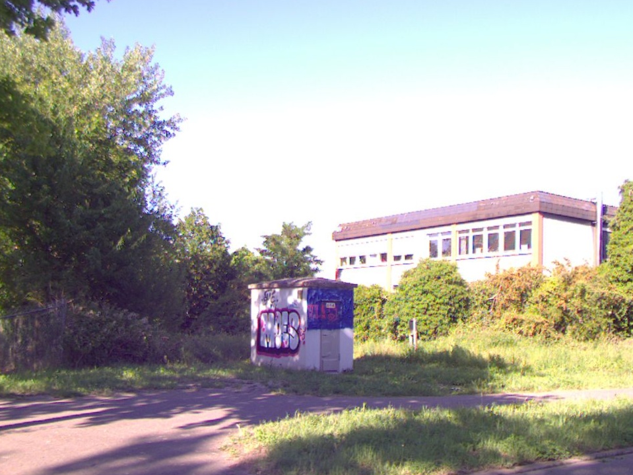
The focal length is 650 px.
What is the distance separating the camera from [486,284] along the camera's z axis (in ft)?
108

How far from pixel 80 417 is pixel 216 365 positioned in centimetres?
744

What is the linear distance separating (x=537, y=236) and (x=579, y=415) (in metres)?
32.2

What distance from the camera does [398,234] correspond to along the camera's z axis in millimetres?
47655

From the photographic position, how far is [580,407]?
9588 millimetres

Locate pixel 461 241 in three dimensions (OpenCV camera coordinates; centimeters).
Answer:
(953, 33, 4389)

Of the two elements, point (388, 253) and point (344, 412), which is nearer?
point (344, 412)

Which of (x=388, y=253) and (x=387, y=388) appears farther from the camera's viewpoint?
(x=388, y=253)

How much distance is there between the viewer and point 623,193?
32450mm

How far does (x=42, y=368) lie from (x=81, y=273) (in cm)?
594

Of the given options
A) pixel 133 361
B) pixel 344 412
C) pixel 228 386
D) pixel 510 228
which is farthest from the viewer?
pixel 510 228

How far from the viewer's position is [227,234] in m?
57.0

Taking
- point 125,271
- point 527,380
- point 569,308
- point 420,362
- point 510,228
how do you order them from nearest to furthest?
1. point 527,380
2. point 420,362
3. point 125,271
4. point 569,308
5. point 510,228

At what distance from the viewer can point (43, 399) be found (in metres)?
9.74

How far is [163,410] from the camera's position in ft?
29.6

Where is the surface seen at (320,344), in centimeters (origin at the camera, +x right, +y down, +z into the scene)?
(10, 282, 1770)

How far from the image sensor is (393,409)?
9090 millimetres

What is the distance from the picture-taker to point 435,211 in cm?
4491

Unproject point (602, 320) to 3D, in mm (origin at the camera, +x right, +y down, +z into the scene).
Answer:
(13876, 3901, 32355)

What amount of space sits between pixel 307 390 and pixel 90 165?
480 inches

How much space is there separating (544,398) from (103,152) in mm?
19100

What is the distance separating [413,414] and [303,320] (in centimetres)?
896

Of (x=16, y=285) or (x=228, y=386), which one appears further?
(x=16, y=285)
